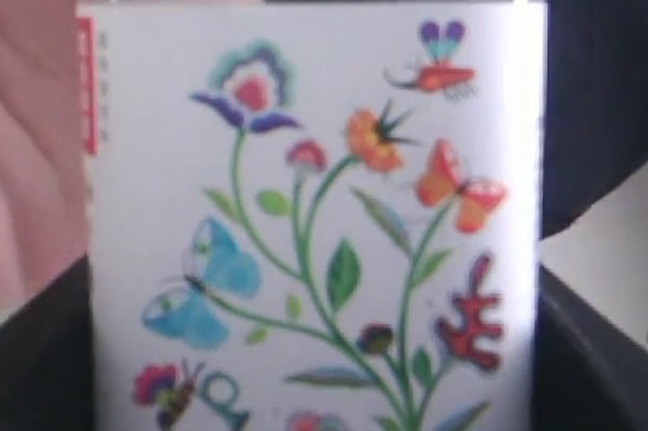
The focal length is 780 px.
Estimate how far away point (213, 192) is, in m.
0.084
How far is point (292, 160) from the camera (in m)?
0.084
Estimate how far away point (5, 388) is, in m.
0.078
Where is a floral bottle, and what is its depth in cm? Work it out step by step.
Pixel: (312, 5)
Opposite edges: (85, 140), (540, 140)
Span in the image = 540 - 85 = 455 px
Real span ~ 5.3 cm
Distance from the camera = focal length * real span / span in the image = 780 * 5.3 / 455 = 9.1 cm
